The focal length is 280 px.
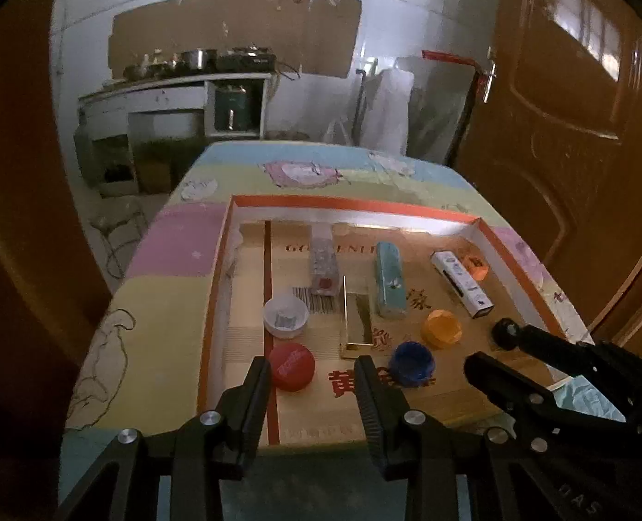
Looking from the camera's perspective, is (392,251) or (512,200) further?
(512,200)

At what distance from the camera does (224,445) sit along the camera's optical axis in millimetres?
67

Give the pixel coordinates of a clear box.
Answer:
(323, 266)

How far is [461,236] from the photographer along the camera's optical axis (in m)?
0.330

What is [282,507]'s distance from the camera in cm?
10.4

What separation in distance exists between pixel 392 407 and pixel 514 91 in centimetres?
105.1

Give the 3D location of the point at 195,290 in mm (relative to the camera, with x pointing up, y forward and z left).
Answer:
(-23, 209, 100)

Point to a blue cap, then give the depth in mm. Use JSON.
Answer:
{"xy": [411, 364], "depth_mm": 173}

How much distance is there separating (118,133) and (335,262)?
182.4 centimetres

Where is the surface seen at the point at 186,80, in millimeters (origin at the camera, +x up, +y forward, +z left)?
(983, 1163, 699)

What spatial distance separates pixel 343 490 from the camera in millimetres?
116

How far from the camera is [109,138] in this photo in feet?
4.300

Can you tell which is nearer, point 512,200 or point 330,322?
point 330,322

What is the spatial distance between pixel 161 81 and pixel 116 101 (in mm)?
332

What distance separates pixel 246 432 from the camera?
0.070m

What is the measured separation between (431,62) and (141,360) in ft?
6.058

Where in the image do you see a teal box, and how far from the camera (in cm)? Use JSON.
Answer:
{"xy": [390, 278], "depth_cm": 22.9}

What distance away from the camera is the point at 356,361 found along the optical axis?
0.114 meters

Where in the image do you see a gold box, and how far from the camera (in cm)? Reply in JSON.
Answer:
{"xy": [357, 321], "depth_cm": 18.9}

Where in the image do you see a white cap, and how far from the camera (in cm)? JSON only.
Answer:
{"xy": [286, 315], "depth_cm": 18.8}

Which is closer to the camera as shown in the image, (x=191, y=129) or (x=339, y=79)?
(x=191, y=129)

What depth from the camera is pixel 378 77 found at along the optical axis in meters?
1.217

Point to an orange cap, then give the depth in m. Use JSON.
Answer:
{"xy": [442, 329], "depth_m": 0.199}
